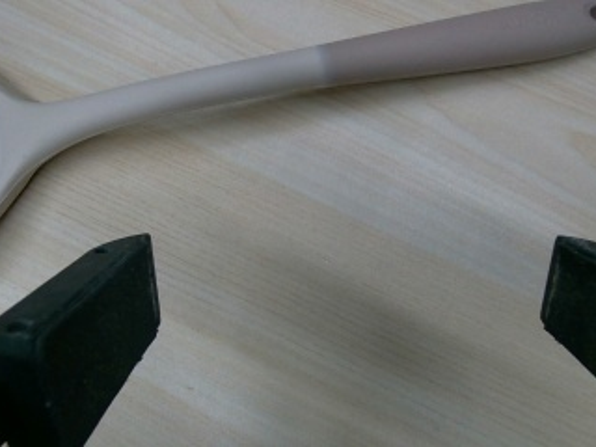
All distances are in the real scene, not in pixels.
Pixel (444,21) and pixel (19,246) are 17.4 cm apart.
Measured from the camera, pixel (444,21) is 14.5 cm away.
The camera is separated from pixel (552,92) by 15.1 cm.
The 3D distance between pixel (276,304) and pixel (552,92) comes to 13.2 cm.
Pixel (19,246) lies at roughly 14.9 cm from the camera.
